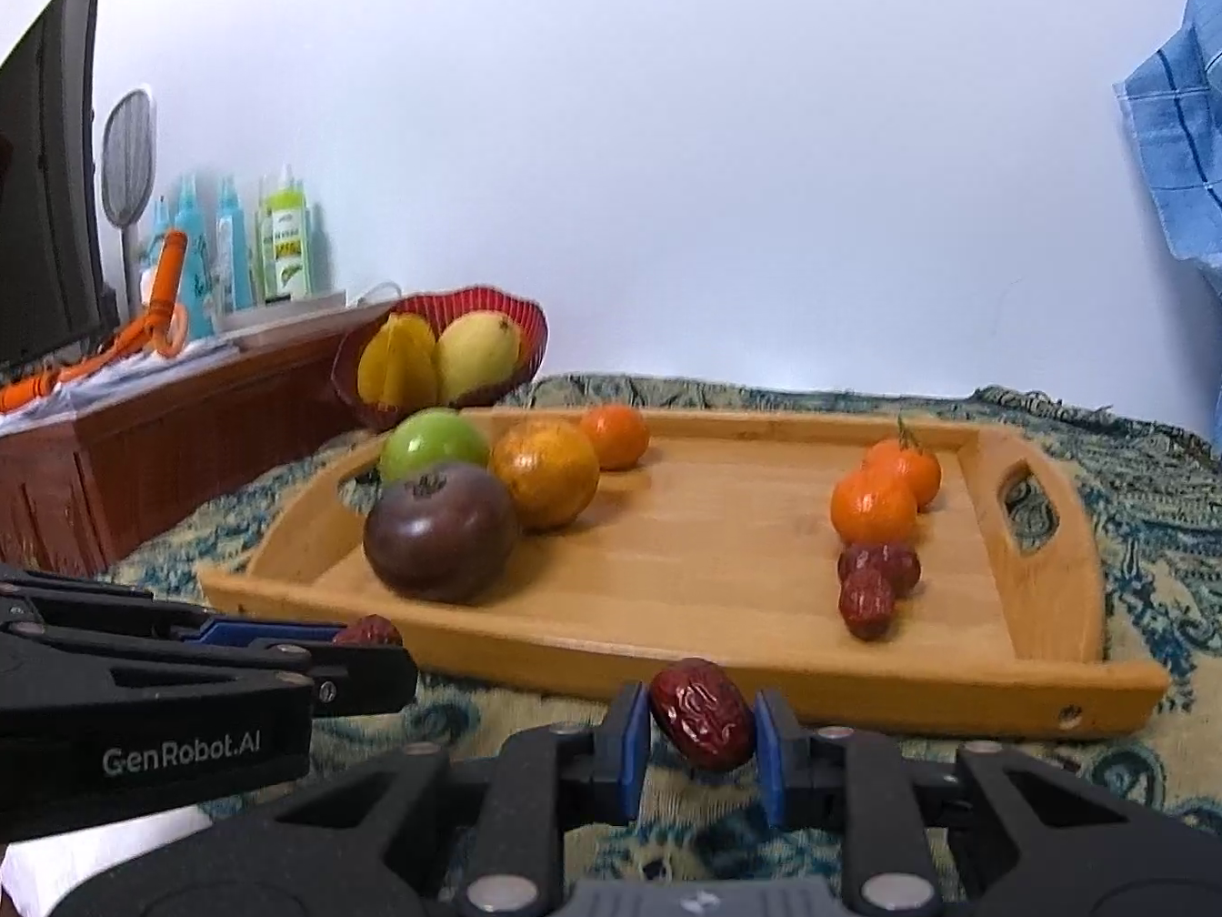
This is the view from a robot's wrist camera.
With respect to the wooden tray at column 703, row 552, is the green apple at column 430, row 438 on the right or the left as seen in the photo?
left
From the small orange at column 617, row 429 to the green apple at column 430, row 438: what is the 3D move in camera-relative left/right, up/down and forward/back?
left: 8.4 centimeters, down: 1.2 centimeters, back: 6.6 centimeters
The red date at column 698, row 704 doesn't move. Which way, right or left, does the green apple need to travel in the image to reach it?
right
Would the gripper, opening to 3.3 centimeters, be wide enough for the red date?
yes
